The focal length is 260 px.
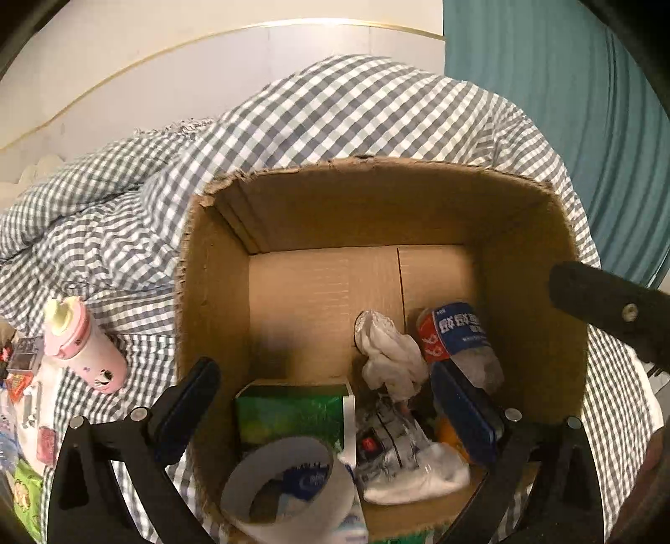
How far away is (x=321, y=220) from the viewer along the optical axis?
0.641ft

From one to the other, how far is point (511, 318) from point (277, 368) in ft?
0.798

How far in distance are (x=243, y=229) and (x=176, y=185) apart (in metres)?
0.099

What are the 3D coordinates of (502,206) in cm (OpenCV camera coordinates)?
(14.3, -6.5, 16.6)

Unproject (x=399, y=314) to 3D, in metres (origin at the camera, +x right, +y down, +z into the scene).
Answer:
(0.076, 0.029, 0.259)

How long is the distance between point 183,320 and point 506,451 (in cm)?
14.5

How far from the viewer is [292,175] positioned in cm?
13.0

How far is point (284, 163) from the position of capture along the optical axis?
0.221m

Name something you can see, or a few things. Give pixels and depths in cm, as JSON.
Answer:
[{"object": "box", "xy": [524, 234], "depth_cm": 17.9}, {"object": "white cloth", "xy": [390, 352], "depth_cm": 21.8}]

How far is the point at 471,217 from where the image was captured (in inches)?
7.61

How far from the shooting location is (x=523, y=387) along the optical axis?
177 mm

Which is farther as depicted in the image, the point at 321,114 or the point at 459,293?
the point at 459,293

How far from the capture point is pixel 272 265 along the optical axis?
0.871 feet

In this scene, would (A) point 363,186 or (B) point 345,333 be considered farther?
(B) point 345,333

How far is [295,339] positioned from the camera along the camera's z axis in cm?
25.6

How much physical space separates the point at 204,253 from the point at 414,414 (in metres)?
0.192

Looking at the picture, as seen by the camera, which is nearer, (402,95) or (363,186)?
(363,186)

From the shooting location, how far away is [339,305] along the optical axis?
26.1cm
